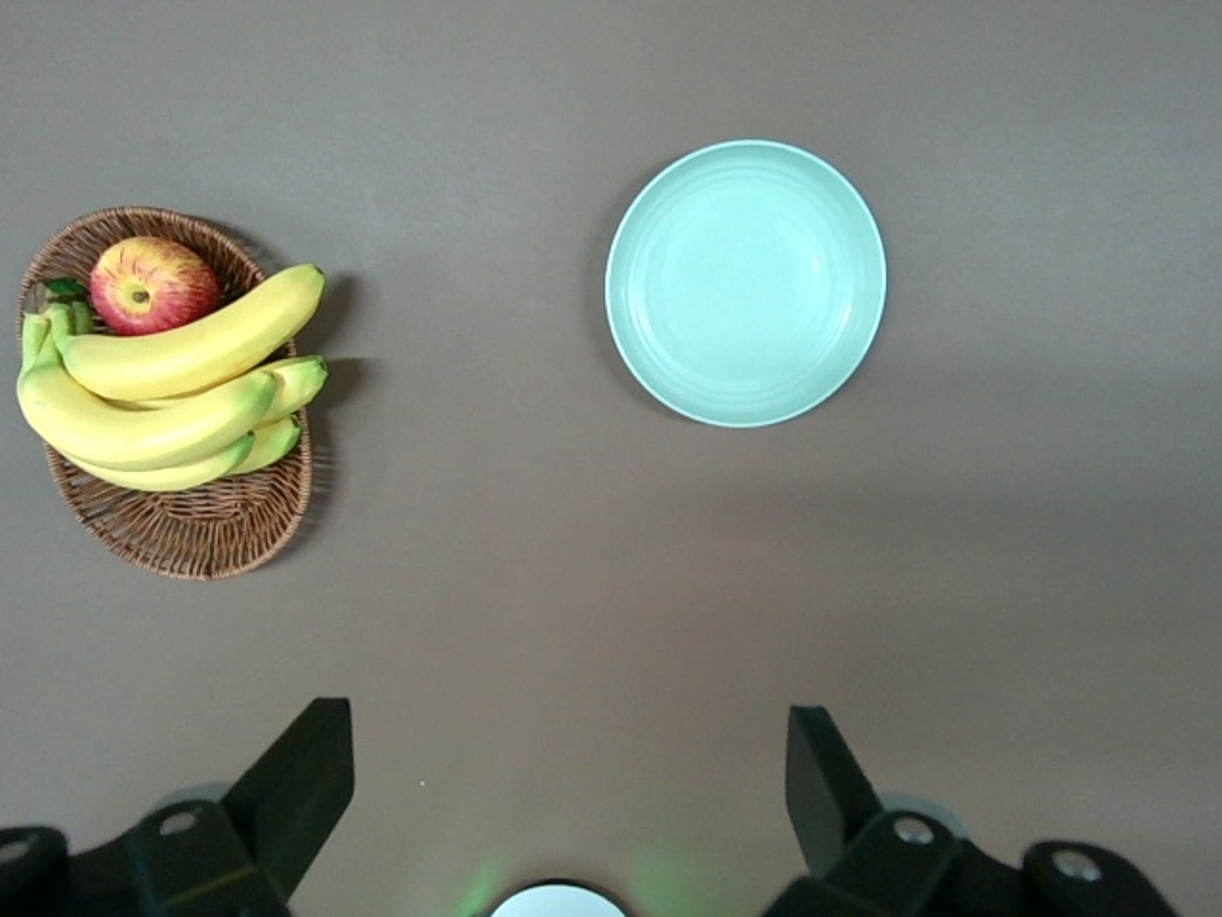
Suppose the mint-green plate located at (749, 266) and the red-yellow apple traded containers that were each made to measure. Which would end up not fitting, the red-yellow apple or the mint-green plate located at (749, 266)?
The mint-green plate.
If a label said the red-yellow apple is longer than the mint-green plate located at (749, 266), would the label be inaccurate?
Yes.
